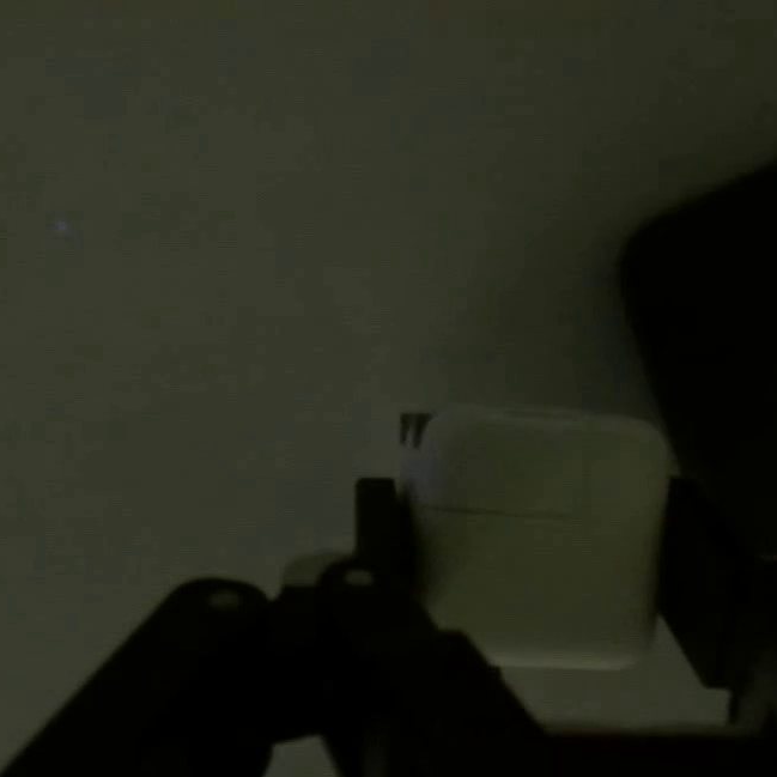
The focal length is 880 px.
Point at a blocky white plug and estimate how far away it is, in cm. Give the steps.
Position in the image: (540, 552)
Edges: (525, 666), (535, 409)
Size in pixels = √((535 − 525)² + (666 − 409)²) = 257 px
Physical size ≈ 4.4 cm
Distance = focal length × physical size / size in pixels = 880 × 4.4 / 257 = 15.1 cm
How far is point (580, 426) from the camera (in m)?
0.146
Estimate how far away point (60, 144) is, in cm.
16.1
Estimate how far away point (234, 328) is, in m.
0.176
